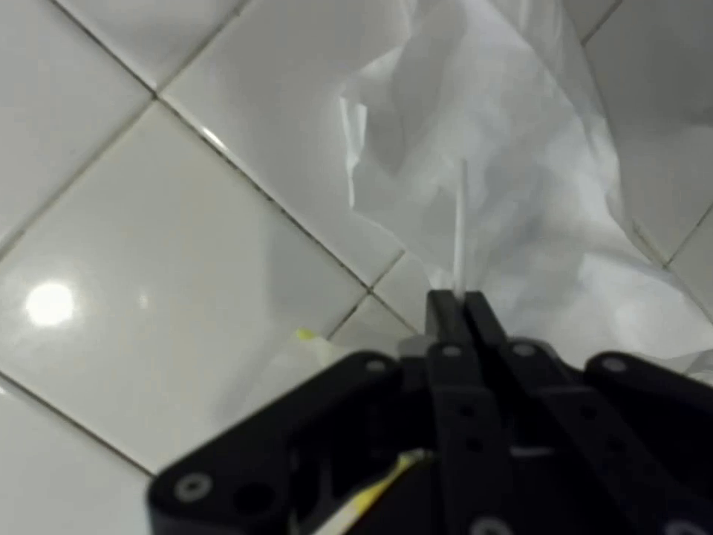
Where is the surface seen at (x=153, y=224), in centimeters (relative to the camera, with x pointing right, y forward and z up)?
(-7.5, 20.1, 1.6)

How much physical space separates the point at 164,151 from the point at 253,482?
146mm

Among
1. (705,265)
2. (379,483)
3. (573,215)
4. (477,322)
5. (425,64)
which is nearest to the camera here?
(379,483)

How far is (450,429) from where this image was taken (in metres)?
0.092

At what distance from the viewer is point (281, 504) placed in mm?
86

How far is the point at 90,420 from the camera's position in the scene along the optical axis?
20.3cm

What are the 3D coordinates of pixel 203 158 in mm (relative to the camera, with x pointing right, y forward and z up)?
(-57, 204, 41)

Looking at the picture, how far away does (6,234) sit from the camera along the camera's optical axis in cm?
18.8

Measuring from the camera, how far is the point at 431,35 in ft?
0.715

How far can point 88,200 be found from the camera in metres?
0.194

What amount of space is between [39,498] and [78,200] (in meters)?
0.110

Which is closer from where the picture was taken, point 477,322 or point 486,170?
point 477,322

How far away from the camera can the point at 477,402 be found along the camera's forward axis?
0.329 ft

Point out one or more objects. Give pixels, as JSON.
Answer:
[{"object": "slim white knife", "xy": [460, 229]}]

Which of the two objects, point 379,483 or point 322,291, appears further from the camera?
point 322,291

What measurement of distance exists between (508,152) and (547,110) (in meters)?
0.023

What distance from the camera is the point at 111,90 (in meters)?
0.192

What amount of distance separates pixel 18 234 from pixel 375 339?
5.45 inches
